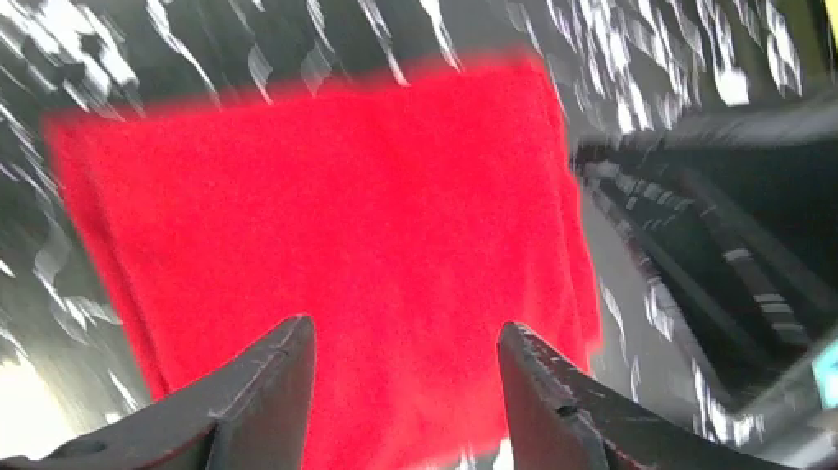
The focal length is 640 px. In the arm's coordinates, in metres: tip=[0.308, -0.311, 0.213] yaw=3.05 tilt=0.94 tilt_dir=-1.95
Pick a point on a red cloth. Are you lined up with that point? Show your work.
Red cloth: pixel (406, 216)
Where the gripper would land if lowered vertically: (278, 301)
Error right in the image ≈ 0.063 m
Error up in the image ≈ 0.044 m
Image right, in the arm's axes = (cos(yaw), sin(yaw)) = (cos(3.05), sin(3.05)) = (-0.996, 0.091)
Image up, in the arm's axes = (-sin(yaw), cos(yaw)) = (-0.091, -0.996)
Move = error right × image right + error up × image up = 0.063 × (-0.996, 0.091) + 0.044 × (-0.091, -0.996) = (-0.067, -0.038) m
New position = tip + move = (0.308, -0.311) + (-0.067, -0.038) = (0.241, -0.349) m
Length of the move = √((-0.067)² + (-0.038)²) = 0.077 m
Lined up (within 0.02 m)? 0.077 ≥ 0.02, so no
